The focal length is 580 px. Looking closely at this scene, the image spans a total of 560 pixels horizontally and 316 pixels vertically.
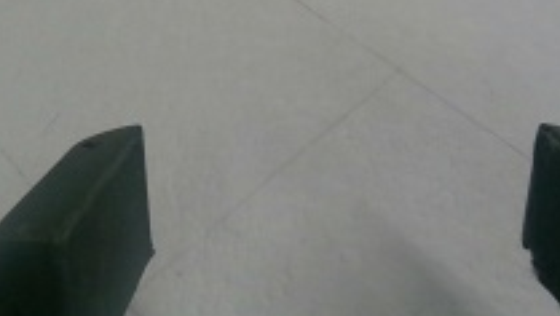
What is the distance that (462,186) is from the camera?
14.2 centimetres

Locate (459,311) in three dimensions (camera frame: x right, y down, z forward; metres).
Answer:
(0.038, 0.033, 0.125)

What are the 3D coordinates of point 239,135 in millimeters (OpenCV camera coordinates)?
(-10, -6, 151)

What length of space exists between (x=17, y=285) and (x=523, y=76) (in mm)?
140

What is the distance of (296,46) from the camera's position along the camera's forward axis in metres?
0.167

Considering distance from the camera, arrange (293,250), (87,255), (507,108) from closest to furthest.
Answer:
(87,255), (293,250), (507,108)

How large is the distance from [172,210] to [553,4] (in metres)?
0.129

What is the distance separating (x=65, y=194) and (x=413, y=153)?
3.72 inches

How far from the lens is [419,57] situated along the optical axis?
164 millimetres

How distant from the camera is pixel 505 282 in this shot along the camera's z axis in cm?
12.8

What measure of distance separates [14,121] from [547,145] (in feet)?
0.426

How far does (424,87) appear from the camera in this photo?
15.8cm

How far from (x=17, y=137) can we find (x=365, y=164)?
9.0cm

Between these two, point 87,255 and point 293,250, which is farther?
point 293,250

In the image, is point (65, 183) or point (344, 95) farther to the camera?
point (344, 95)

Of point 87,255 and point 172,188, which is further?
point 172,188

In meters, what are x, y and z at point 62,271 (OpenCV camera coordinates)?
(-0.024, 0.013, 0.067)

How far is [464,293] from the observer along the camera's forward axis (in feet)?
0.417

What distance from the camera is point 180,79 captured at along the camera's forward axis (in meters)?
0.162

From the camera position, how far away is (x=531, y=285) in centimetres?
12.7

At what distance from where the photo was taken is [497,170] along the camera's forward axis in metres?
0.144

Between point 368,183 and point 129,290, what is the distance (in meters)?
0.070

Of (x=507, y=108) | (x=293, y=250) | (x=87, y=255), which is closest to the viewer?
(x=87, y=255)
